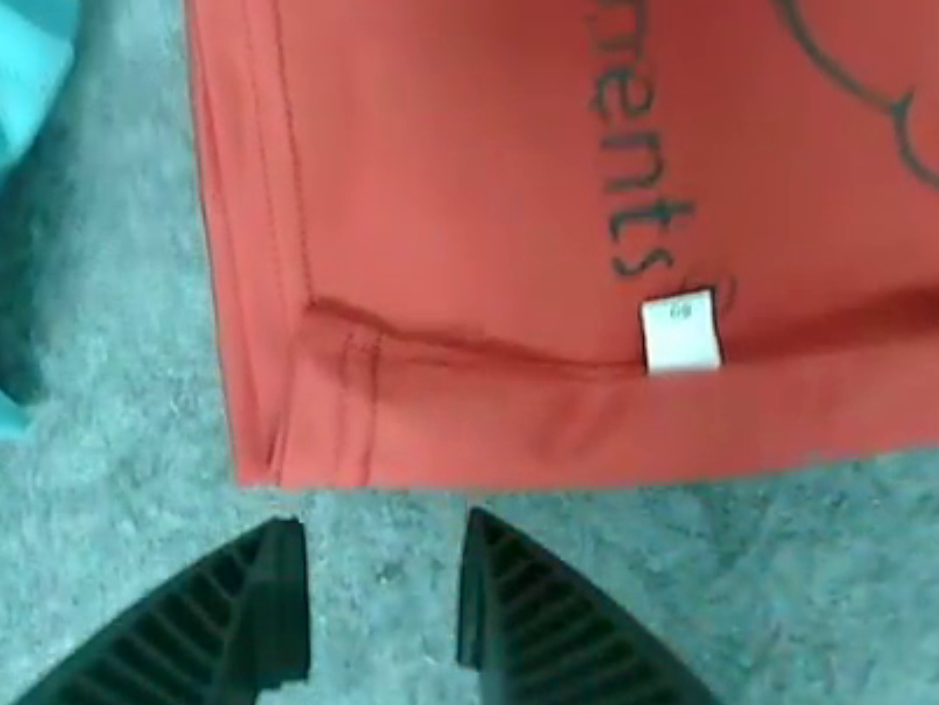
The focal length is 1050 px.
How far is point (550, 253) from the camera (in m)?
0.221
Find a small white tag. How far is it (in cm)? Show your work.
Position in the image: (683, 320)
Edges: (674, 297), (685, 369)
Size in the image = √((685 − 674)² + (369 − 297)²) = 73 px
Physical size ≈ 1.6 cm
Distance from the camera = focal length × physical size / size in the image = 1050 × 1.6 / 73 = 23.0 cm
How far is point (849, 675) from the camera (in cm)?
25.3
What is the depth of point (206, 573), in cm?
11.9
